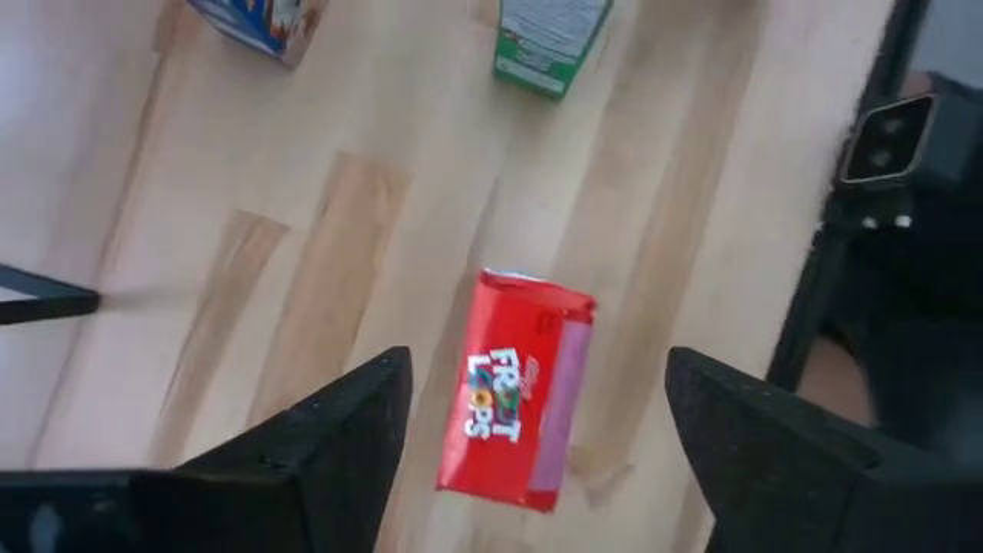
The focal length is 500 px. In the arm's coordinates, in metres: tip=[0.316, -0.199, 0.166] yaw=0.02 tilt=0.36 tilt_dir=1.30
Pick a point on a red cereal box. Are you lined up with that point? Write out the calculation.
Red cereal box: at (530, 321)
Going straight down, the gripper lands at: (513, 342)
Error right in the image ≈ 0.005 m
Error up in the image ≈ 0.007 m
Image right, in the arm's axes = (cos(yaw), sin(yaw)) = (cos(0.02), sin(0.02)) = (1.000, 0.020)
Image up, in the arm's axes = (-sin(yaw), cos(yaw)) = (-0.020, 1.000)
Move = error right · image right + error up · image up = 0.005 · (1.000, 0.020) + 0.007 · (-0.020, 1.000) = (0.005, 0.007) m
New position = tip + move = (0.316, -0.199) + (0.005, 0.007) = (0.321, -0.192) m
Length of the move = √(0.005² + 0.007²) = 0.009 m
Lined up (within 0.02 m)? 0.009 < 0.02, so yes
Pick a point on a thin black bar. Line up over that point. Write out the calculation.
Thin black bar: at (63, 300)
Going straight down, the gripper lands at: (513, 342)
Error right in the image ≈ -0.209 m
Error up in the image ≈ 0.012 m
Image right, in the arm's axes = (cos(yaw), sin(yaw)) = (cos(0.02), sin(0.02)) = (1.000, 0.020)
Image up, in the arm's axes = (-sin(yaw), cos(yaw)) = (-0.020, 1.000)
Move = error right · image right + error up · image up = -0.209 · (1.000, 0.020) + 0.012 · (-0.020, 1.000) = (-0.209, 0.008) m
New position = tip + move = (0.316, -0.199) + (-0.209, 0.008) = (0.107, -0.191) m
Length of the move = √((-0.209)² + 0.008²) = 0.209 m
Lined up already (within 0.02 m)? 0.209 ≥ 0.02, so no
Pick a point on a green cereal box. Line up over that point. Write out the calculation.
Green cereal box: at (547, 28)
Going straight down, the gripper lands at: (513, 342)
Error right in the image ≈ 0.021 m
Error up in the image ≈ 0.122 m
Image right, in the arm's axes = (cos(yaw), sin(yaw)) = (cos(0.02), sin(0.02)) = (1.000, 0.020)
Image up, in the arm's axes = (-sin(yaw), cos(yaw)) = (-0.020, 1.000)
Move = error right · image right + error up · image up = 0.021 · (1.000, 0.020) + 0.122 · (-0.020, 1.000) = (0.019, 0.122) m
New position = tip + move = (0.316, -0.199) + (0.019, 0.122) = (0.335, -0.077) m
Length of the move = √(0.019² + 0.122²) = 0.123 m
Lined up already (within 0.02 m)? 0.123 ≥ 0.02, so no
